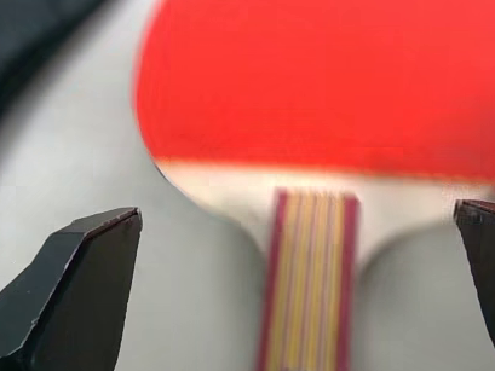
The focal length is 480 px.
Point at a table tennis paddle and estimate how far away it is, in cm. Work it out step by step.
Pixel: (343, 94)
Opposite edges: (140, 58), (420, 226)
Span in pixels = √((420 - 140)² + (226 - 58)²) = 327 px
Physical span ≈ 11.4 cm
Depth = focal length × physical span / span in pixels = 480 × 11.4 / 327 = 16.7 cm
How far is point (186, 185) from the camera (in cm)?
15.4
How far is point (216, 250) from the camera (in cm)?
15.6
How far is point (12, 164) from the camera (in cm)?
17.8
